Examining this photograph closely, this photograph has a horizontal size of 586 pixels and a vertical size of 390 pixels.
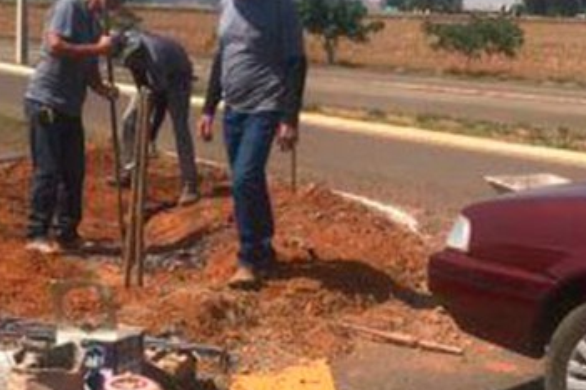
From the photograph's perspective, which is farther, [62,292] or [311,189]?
[311,189]

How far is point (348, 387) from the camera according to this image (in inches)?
252

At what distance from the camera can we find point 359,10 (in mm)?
59700

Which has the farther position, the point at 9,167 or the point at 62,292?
the point at 9,167

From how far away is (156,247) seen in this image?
29.6 feet

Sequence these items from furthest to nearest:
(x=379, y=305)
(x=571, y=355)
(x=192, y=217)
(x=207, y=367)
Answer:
1. (x=192, y=217)
2. (x=379, y=305)
3. (x=207, y=367)
4. (x=571, y=355)

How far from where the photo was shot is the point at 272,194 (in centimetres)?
1045

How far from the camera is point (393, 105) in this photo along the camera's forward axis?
28.8 metres

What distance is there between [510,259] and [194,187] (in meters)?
4.85

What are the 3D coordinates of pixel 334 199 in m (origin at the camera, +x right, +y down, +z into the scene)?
(0.30, 0.03, 10.25)

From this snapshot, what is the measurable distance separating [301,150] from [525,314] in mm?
11138

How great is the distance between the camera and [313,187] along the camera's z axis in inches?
431

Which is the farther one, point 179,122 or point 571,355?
point 179,122

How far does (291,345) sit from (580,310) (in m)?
1.88

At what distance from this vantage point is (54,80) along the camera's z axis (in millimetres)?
8562

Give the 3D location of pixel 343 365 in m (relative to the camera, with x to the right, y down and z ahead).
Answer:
(0.23, 0.80, 6.74)

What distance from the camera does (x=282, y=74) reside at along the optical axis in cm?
774

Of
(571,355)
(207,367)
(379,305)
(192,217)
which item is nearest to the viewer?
(571,355)

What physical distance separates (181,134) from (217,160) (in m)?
4.30

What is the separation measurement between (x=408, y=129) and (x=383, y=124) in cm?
82

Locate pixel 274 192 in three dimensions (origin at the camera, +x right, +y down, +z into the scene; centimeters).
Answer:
(-13, -2, 1052)

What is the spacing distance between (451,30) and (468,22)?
1686mm

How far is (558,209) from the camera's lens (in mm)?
5624
